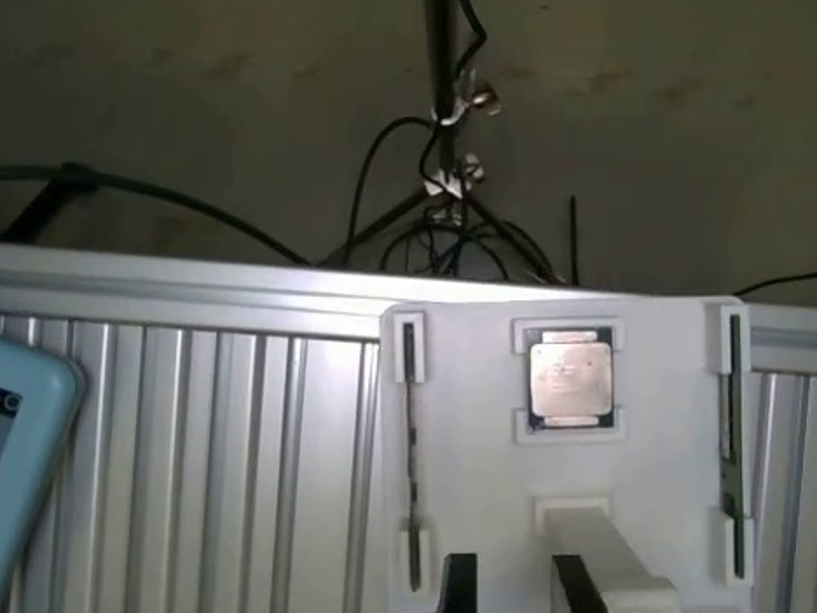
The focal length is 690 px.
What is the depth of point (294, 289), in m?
0.368
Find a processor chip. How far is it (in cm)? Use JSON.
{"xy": [569, 360], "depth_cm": 35.1}
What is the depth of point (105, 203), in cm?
117.1
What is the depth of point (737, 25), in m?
1.238
